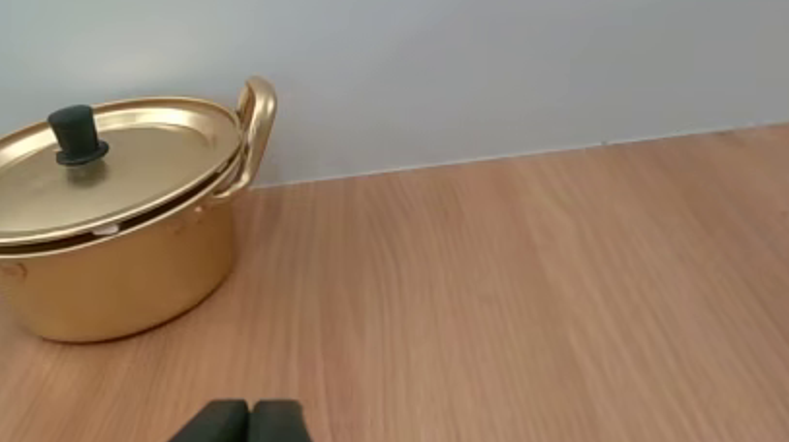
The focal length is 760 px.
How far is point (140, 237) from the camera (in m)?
0.351
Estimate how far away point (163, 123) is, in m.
0.437
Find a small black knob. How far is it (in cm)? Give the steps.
Pixel: (74, 138)
Edge pixels: (71, 108), (85, 164)
Apparent size = √((85 - 71)² + (164 - 108)²) = 58 px
Physical size ≈ 2.9 cm
Distance from the camera = focal length × physical size / apparent size = 760 × 2.9 / 58 = 38.0 cm
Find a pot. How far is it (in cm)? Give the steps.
Pixel: (107, 285)
Edge pixels: (64, 109), (100, 339)
Apparent size = √((100 - 64)² + (339 - 109)²) = 233 px
Physical size ≈ 11.9 cm
Distance from the camera = focal length × physical size / apparent size = 760 × 11.9 / 233 = 38.8 cm
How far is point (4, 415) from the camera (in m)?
0.351
